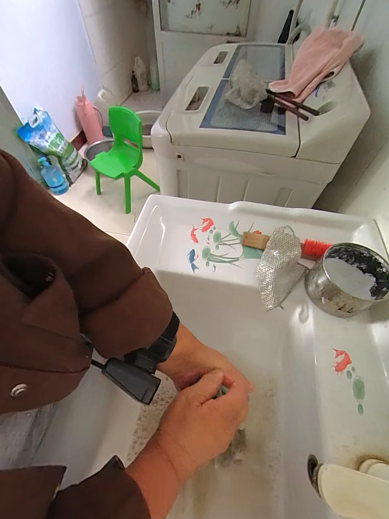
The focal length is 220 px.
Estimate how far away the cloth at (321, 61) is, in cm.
54.7
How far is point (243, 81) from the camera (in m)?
0.509
